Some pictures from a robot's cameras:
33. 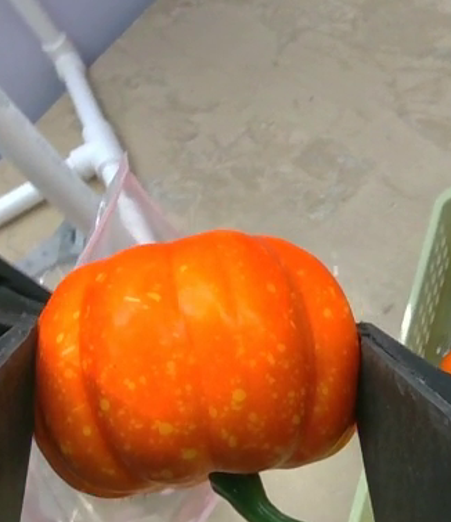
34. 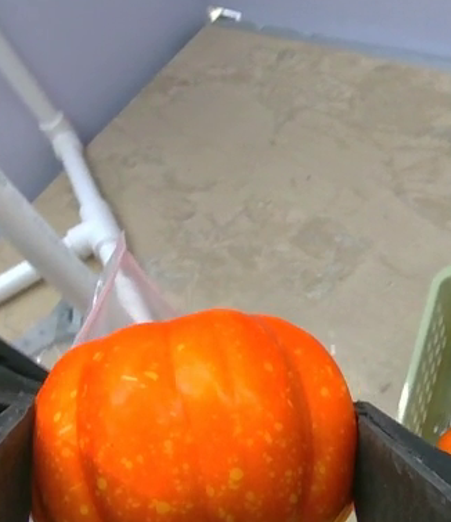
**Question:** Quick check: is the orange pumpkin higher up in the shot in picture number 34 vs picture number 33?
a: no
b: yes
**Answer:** a

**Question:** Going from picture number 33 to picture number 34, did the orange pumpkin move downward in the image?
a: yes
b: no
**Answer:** a

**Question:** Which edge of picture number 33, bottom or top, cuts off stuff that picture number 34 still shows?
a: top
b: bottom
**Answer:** a

